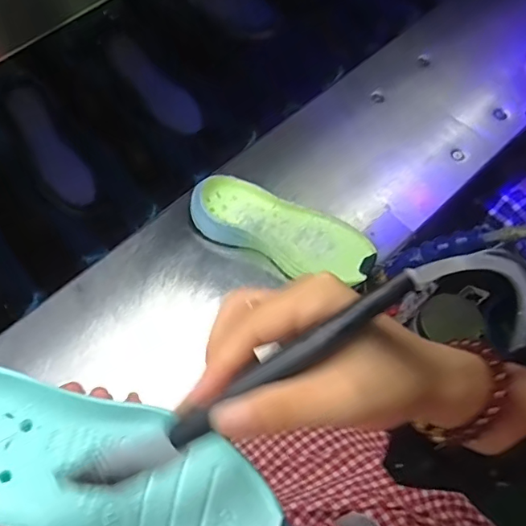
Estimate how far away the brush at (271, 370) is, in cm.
21.5
